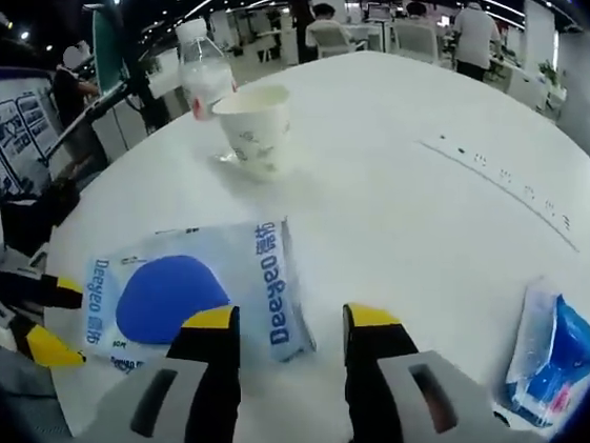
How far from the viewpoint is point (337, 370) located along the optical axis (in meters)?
0.109

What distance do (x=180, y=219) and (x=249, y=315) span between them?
0.135 m

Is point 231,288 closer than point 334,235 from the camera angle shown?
Yes

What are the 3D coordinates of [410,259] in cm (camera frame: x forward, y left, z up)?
(14.7, -8.5, -2.8)

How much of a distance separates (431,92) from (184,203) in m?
0.503

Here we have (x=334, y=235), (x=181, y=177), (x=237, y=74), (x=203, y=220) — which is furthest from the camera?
(x=237, y=74)

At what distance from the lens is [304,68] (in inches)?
20.54

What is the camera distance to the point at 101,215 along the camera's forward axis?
245mm

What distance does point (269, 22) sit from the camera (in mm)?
3244

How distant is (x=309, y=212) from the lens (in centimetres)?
19.0

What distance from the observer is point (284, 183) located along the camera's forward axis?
0.218 metres

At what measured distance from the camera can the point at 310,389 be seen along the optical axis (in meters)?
0.104

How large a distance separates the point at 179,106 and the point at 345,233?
201.6cm

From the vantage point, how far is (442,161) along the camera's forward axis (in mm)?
208

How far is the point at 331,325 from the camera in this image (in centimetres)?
12.8

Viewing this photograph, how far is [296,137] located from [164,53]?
2797 mm

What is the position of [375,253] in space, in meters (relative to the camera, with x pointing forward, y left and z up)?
(0.156, -0.060, -0.023)

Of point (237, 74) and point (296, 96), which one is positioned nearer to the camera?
point (296, 96)

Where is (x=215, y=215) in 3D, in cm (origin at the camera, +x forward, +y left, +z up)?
(20.5, 7.7, 0.6)

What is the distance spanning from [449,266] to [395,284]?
48 mm

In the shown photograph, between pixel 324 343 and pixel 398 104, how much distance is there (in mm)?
365

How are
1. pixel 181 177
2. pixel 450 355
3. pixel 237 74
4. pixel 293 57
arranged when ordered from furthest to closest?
pixel 237 74 → pixel 293 57 → pixel 181 177 → pixel 450 355

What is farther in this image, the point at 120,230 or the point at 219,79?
the point at 120,230
